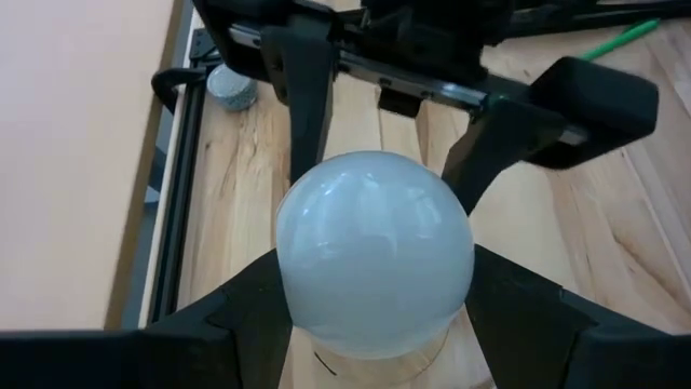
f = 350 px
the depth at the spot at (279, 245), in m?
0.094
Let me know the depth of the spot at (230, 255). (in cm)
39.8
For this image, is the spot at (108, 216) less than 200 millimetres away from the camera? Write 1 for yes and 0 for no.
0
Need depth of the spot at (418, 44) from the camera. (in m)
0.151
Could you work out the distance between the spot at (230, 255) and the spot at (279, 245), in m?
0.330
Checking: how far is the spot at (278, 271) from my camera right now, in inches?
3.3
